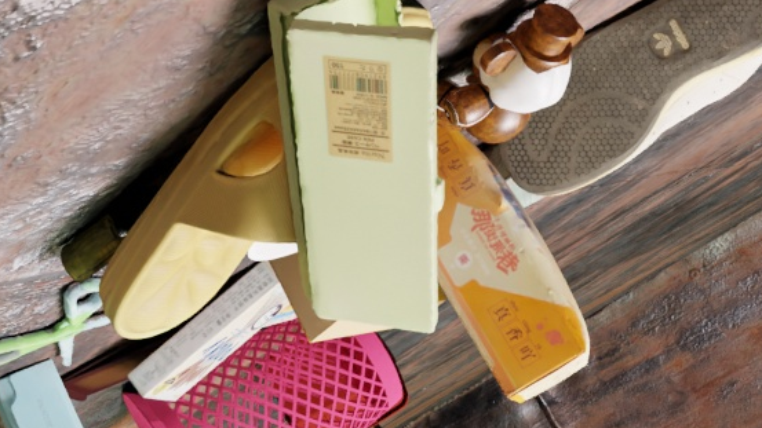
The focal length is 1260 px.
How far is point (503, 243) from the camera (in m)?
0.89
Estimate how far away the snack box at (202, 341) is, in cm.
104.5
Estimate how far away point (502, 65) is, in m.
0.74
